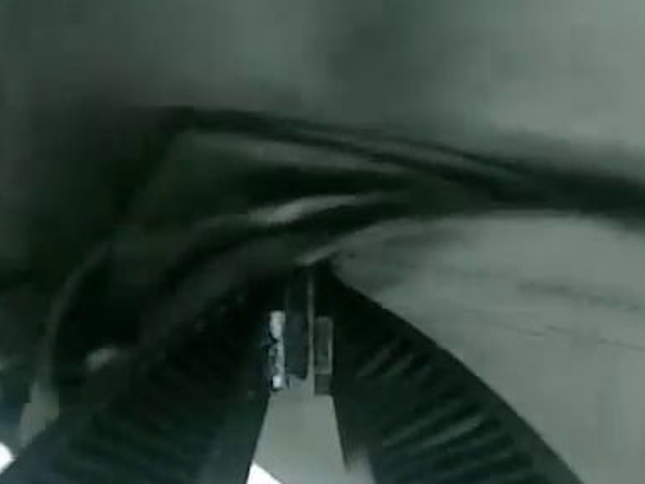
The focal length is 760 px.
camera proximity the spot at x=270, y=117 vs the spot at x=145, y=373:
the spot at x=145, y=373
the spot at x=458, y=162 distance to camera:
13cm
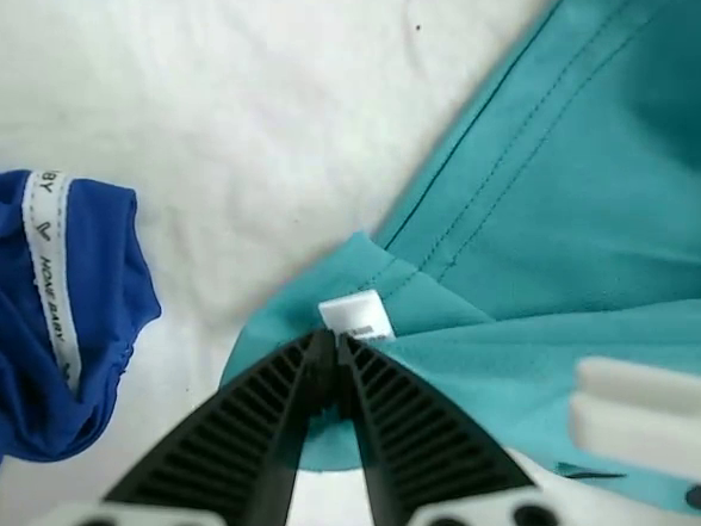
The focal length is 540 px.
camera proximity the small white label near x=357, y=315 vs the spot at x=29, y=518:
the small white label near x=357, y=315
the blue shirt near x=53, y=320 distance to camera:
16cm
